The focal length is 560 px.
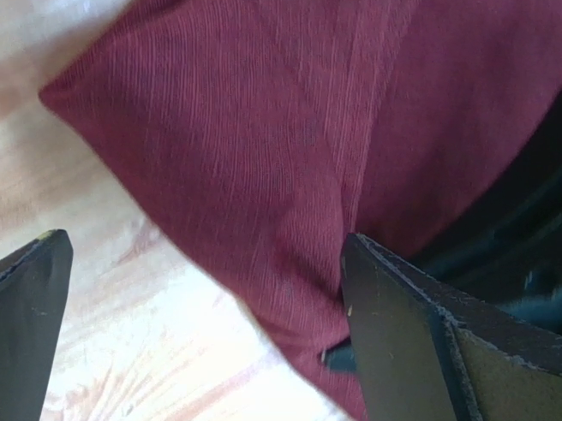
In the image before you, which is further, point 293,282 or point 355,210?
point 355,210

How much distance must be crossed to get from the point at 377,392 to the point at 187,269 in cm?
9.0

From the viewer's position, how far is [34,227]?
0.528 feet

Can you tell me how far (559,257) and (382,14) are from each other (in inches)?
3.84

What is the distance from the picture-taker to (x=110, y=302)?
18.3 centimetres

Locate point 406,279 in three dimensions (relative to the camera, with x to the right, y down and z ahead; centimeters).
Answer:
(2.4, 1.3, 11.3)

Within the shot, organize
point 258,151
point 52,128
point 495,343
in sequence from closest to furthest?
point 495,343 < point 52,128 < point 258,151

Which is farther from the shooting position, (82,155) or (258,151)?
(258,151)

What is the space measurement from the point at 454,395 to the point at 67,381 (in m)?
0.141

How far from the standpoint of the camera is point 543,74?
25.0 cm

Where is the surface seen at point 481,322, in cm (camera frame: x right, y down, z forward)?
(3.1, 1.8, 9.4)

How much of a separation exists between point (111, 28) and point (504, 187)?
0.131 metres

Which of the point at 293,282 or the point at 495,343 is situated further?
the point at 293,282

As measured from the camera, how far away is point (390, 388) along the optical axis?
0.115 meters

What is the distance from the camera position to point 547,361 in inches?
2.96

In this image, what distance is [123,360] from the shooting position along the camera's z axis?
19.3cm

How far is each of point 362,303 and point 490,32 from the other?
0.482ft

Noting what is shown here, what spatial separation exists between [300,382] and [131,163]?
0.412 feet

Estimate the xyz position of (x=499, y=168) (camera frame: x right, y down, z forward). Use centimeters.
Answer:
(9.3, -1.9, 25.3)

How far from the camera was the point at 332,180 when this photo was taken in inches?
8.00

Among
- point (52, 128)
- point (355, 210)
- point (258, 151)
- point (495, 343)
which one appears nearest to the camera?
point (495, 343)

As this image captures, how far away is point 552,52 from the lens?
248 millimetres

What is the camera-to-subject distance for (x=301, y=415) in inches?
9.77
